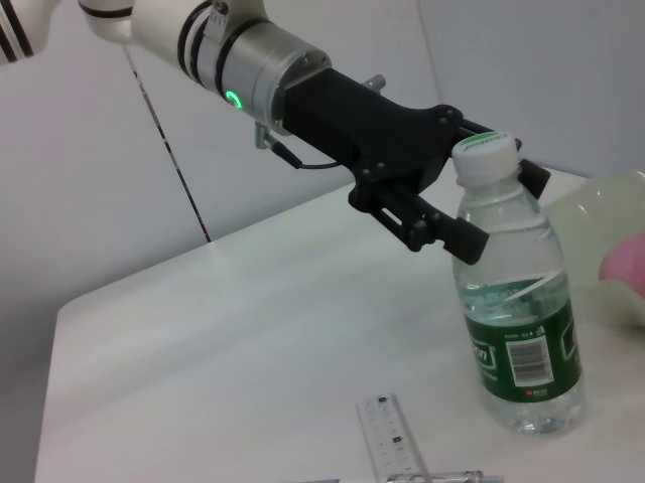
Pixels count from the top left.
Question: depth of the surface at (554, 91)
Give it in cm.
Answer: 66.0 cm

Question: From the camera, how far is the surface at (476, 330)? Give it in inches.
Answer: 13.6 in

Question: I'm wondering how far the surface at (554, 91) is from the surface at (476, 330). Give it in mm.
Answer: 412 mm

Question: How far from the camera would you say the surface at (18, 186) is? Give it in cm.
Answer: 75.7 cm

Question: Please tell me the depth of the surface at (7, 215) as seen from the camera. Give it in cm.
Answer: 76.1 cm

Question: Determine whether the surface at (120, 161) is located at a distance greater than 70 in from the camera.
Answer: no

